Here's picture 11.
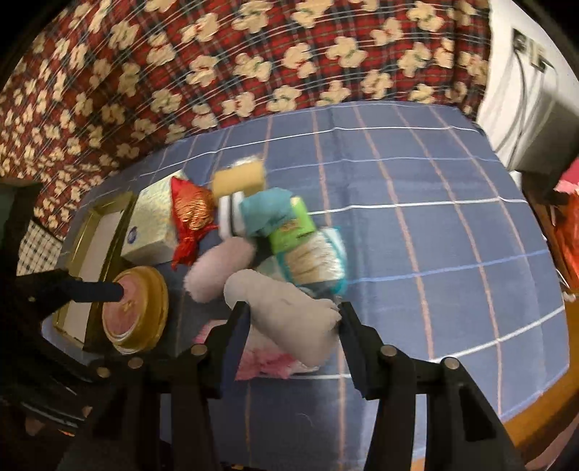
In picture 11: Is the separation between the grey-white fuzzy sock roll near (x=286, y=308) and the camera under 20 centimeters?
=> yes
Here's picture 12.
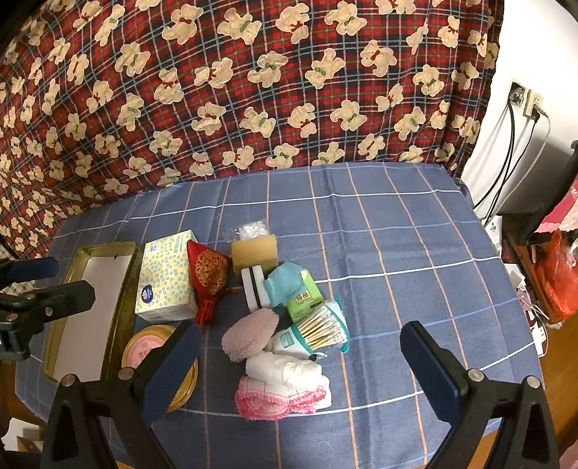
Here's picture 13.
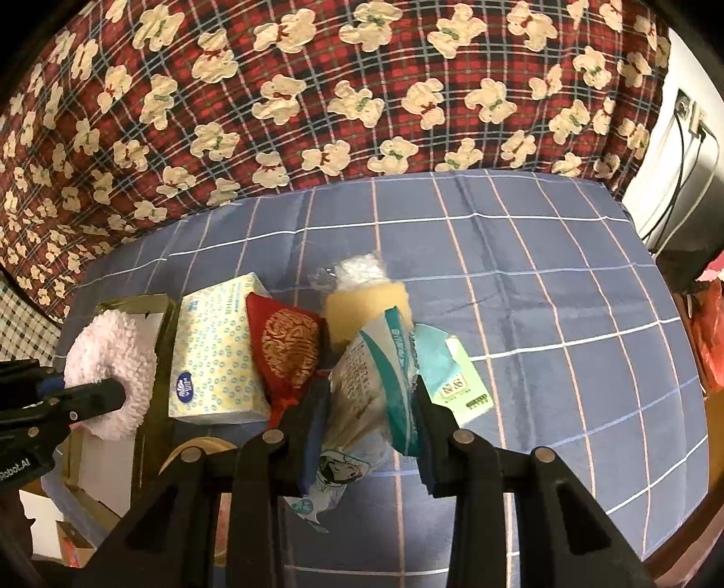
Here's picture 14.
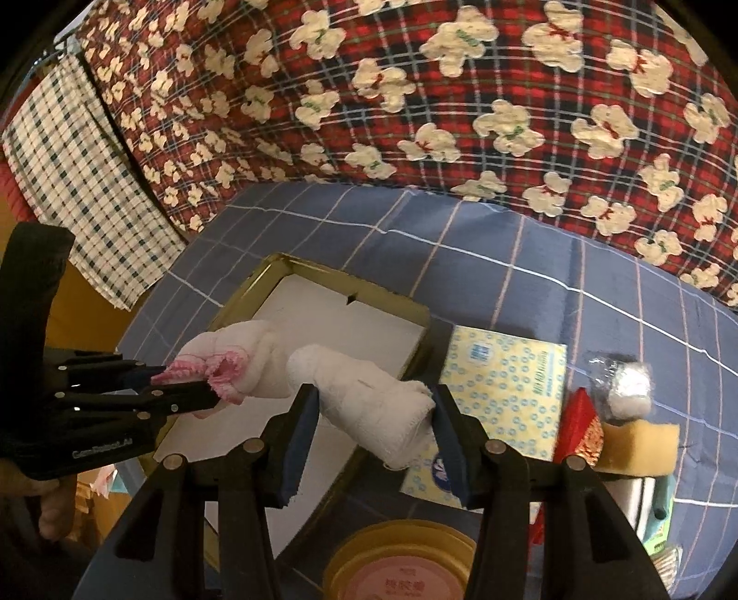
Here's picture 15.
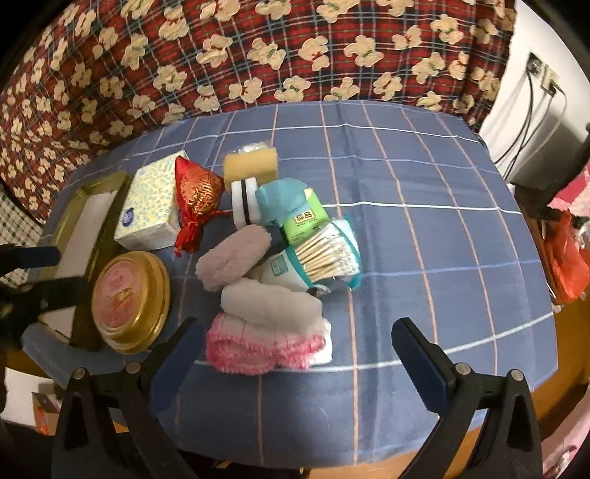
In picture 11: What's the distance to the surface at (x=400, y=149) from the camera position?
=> 30 centimeters
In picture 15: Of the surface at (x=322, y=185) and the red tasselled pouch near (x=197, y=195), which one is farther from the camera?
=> the surface at (x=322, y=185)
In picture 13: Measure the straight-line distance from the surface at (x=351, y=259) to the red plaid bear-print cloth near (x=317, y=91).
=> 22 centimeters
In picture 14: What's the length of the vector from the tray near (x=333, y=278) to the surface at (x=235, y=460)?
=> 23 centimeters
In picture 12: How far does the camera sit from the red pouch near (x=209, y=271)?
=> 31 centimeters
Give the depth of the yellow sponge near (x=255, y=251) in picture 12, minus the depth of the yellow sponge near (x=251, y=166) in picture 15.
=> 9 centimeters
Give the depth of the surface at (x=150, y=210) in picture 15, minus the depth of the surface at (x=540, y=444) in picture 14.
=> 8 centimeters
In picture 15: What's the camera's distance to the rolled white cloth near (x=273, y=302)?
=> 16 centimeters
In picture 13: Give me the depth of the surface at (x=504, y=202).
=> 33 centimeters
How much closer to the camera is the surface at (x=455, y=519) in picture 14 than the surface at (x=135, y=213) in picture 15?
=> 5 centimeters
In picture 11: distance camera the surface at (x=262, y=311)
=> 11 centimeters
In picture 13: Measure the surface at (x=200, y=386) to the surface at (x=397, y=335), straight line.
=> 18 centimeters
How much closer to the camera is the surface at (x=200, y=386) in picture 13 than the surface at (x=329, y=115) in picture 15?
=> 18 centimeters
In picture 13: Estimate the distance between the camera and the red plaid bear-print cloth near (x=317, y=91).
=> 26 centimeters
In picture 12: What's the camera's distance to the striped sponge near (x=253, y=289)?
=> 29 centimeters
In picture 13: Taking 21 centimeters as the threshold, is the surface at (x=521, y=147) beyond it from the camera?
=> yes
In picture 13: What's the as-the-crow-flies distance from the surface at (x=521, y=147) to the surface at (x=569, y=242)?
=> 17 centimeters
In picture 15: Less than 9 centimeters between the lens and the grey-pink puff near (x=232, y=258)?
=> no
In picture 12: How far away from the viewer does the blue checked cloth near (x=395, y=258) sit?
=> 36 centimeters
